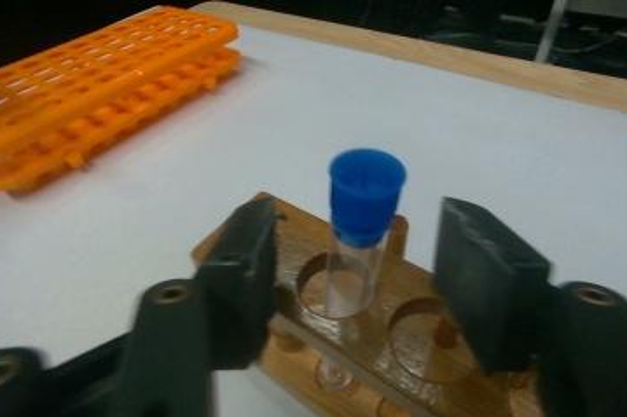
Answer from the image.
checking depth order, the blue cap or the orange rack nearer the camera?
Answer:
Pretty sure it's the blue cap.
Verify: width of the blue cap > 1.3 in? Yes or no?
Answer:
No
